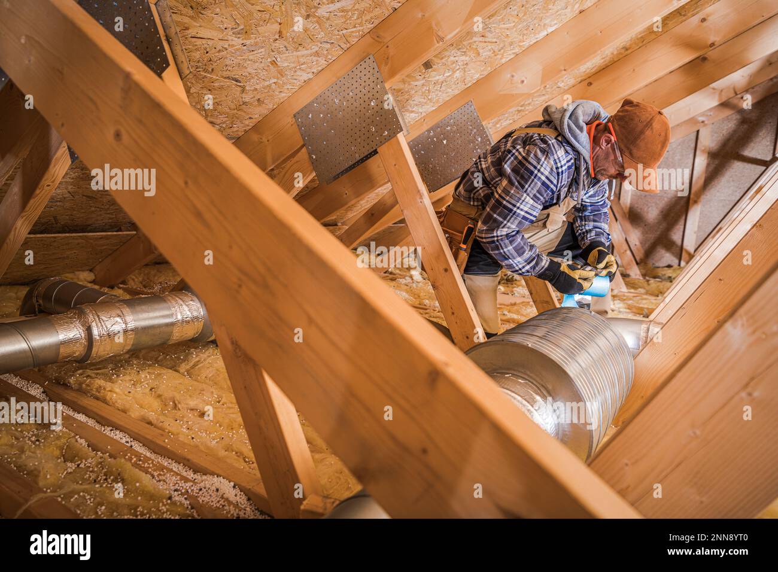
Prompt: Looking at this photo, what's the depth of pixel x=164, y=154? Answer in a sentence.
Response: Measured from the camera, pixel x=164, y=154 is 973 mm away.

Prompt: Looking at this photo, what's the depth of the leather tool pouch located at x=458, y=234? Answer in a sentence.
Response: Measured from the camera, the leather tool pouch located at x=458, y=234 is 2134 mm away.

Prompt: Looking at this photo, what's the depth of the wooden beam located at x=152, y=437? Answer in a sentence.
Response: Measured from the camera, the wooden beam located at x=152, y=437 is 1589 mm away.

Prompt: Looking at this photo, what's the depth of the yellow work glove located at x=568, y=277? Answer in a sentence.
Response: Measured from the camera, the yellow work glove located at x=568, y=277 is 2006 mm away.

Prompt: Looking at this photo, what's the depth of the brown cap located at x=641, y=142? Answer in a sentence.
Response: Measured from the camera, the brown cap located at x=641, y=142 is 1758 mm away.

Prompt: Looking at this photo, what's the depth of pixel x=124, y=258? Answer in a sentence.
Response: Measured from the camera, pixel x=124, y=258 is 2840 mm away.

